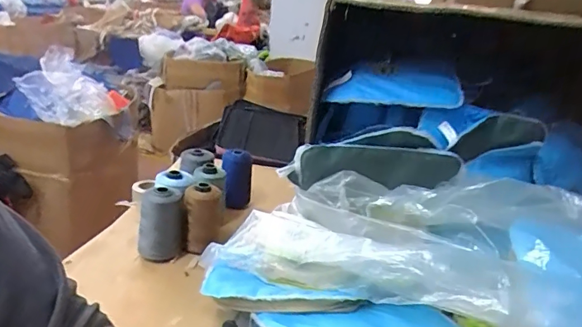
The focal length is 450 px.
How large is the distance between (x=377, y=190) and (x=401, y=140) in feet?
0.237

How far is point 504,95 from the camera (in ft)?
2.520

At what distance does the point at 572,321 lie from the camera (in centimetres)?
43.1

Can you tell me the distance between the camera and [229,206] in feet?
3.151

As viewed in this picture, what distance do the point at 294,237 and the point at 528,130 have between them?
42.8 centimetres

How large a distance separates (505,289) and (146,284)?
1.634ft

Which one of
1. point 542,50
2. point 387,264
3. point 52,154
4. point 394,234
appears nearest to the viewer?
point 387,264

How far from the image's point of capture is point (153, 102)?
8.745ft

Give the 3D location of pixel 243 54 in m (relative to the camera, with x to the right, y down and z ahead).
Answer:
(-0.282, -0.653, 2.672)

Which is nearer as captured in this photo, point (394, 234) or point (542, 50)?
point (394, 234)

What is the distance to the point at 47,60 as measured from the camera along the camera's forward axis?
170.9 cm

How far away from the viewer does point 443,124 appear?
2.294 feet

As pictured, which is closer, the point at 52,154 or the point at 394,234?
the point at 394,234

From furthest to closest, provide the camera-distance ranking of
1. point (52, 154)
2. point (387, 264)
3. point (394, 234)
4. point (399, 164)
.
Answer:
1. point (52, 154)
2. point (399, 164)
3. point (394, 234)
4. point (387, 264)

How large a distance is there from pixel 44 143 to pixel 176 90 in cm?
114.6

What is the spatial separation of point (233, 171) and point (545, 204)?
59.5cm

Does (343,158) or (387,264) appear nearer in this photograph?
(387,264)

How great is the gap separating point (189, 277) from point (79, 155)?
1054 millimetres

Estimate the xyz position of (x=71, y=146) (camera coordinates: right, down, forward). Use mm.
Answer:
(-754, -58, 1534)

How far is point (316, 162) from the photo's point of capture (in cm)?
63.0

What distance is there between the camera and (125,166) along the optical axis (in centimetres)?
170.3

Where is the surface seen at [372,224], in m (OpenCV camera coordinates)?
(0.100, 0.075, 0.545)

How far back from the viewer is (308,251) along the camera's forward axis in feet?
1.633
